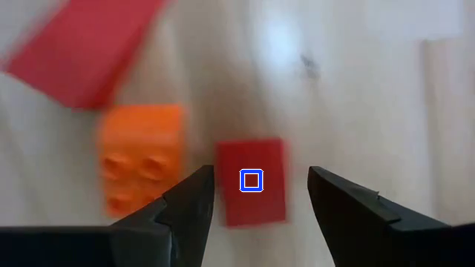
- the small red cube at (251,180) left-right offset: Left by 0.6 centimeters
